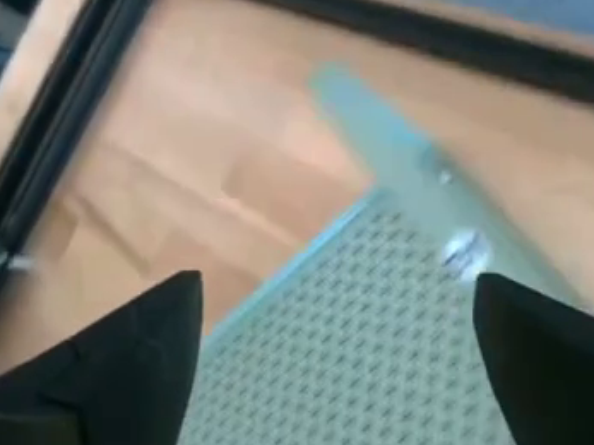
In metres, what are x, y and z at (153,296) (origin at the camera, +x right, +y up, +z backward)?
(-0.023, -0.012, -0.091)

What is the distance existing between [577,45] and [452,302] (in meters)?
0.158

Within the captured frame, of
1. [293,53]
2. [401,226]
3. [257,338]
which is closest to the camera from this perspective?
[401,226]

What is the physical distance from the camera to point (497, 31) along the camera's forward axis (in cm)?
32.7

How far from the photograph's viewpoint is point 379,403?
12.91 inches

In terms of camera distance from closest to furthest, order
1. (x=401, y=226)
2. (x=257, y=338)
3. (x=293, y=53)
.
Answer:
(x=401, y=226)
(x=257, y=338)
(x=293, y=53)

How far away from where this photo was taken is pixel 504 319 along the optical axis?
0.308ft

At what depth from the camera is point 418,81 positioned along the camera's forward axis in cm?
35.9

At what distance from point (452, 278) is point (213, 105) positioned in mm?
241

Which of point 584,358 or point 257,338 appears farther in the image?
point 257,338

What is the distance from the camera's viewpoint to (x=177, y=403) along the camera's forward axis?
9.2 centimetres

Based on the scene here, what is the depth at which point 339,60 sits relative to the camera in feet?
1.296

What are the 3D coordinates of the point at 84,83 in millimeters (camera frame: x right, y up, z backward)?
(-204, 134, -525)

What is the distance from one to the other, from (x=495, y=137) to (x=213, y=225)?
0.212 m

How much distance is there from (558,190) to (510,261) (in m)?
0.046

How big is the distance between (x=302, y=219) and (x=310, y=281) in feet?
0.142

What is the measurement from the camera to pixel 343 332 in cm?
34.9

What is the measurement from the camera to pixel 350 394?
33.8cm

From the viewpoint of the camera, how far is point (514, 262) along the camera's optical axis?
12.04 inches

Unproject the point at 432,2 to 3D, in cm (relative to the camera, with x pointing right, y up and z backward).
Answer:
(8.8, 14.3, -35.6)

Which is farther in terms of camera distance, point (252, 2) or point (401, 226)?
point (252, 2)

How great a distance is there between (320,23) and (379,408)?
0.273m
